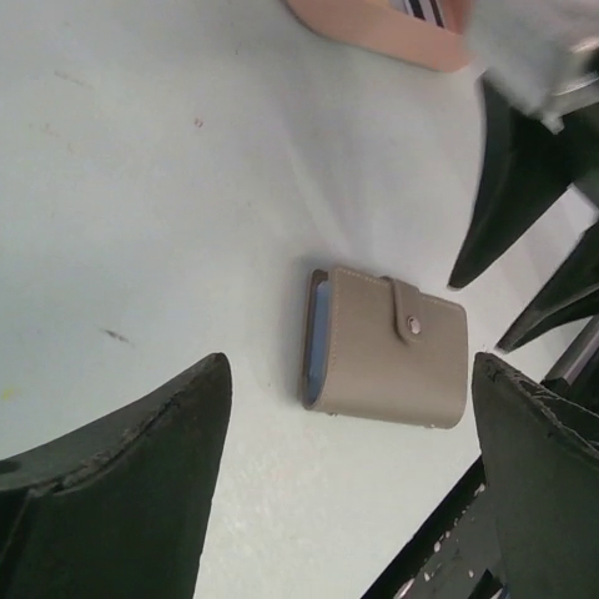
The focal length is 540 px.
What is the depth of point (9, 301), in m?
0.197
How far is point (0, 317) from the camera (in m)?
0.194
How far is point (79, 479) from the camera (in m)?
0.068
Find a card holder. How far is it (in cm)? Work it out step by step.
Location: (384, 356)
Edges: (377, 418), (396, 280)
Span in the image = √((396 - 377)² + (418 - 280)²) = 139 px
Real span ≈ 7.5 cm
Distance from the camera = focal length × real span / span in the image = 540 × 7.5 / 139 = 29.1 cm
